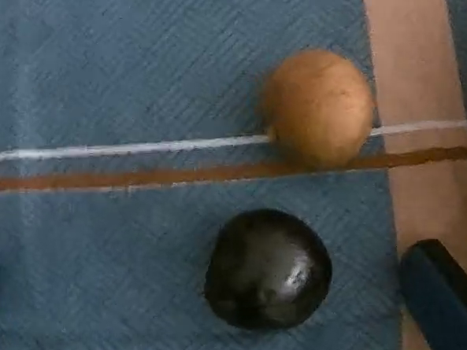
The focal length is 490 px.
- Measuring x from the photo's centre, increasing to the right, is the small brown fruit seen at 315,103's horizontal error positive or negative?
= positive
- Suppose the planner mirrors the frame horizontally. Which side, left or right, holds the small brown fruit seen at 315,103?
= left
